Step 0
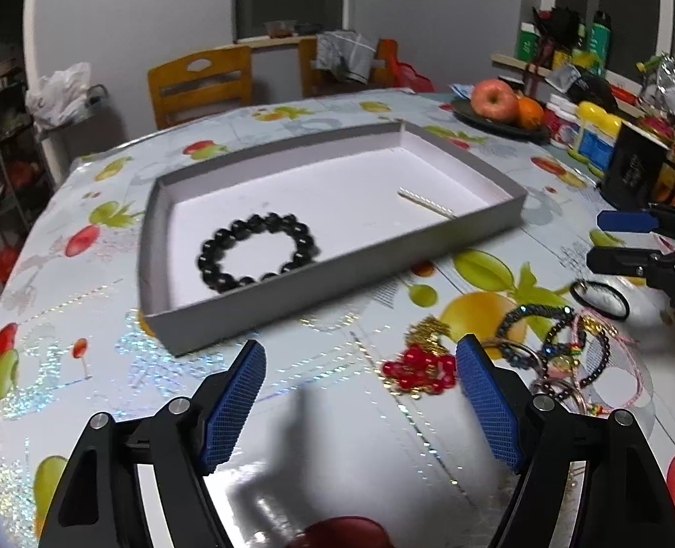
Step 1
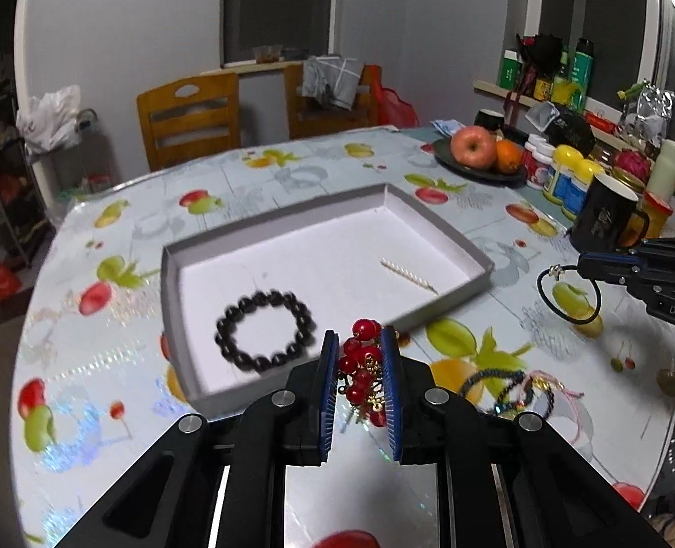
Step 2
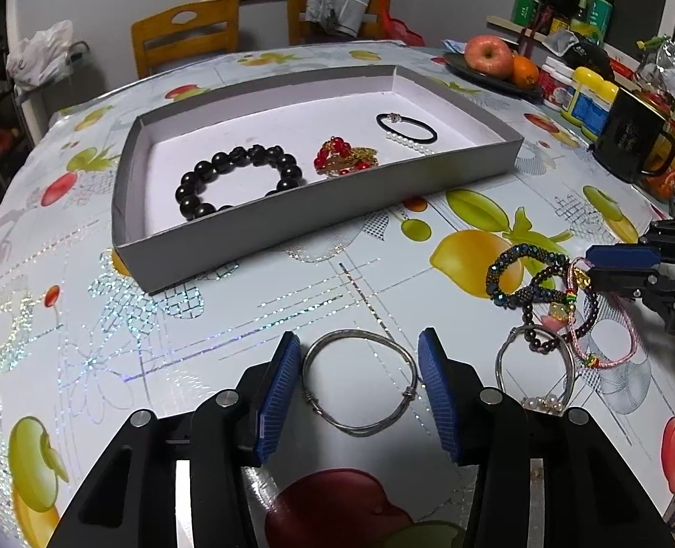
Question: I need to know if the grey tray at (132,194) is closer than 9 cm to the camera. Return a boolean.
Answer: false

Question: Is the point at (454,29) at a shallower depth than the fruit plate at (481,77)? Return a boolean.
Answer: false

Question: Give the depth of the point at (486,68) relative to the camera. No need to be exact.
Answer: 37 cm

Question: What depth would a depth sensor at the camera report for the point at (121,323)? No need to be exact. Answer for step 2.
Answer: 13 cm

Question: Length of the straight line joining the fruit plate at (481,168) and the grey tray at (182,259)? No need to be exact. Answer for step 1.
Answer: 49 cm

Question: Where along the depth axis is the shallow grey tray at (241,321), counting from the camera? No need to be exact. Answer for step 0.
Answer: 16 cm

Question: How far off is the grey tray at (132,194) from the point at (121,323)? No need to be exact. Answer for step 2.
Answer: 9 cm

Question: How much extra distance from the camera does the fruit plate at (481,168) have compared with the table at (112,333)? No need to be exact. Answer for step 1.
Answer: 23 cm

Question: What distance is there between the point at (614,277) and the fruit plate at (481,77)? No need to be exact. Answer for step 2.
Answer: 41 cm

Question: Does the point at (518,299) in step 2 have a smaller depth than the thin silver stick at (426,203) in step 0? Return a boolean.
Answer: true

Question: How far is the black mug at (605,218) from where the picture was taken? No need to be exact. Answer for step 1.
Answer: 30 cm

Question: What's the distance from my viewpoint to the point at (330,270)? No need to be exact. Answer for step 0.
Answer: 17 cm

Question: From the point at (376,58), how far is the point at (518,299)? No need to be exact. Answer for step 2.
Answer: 52 cm

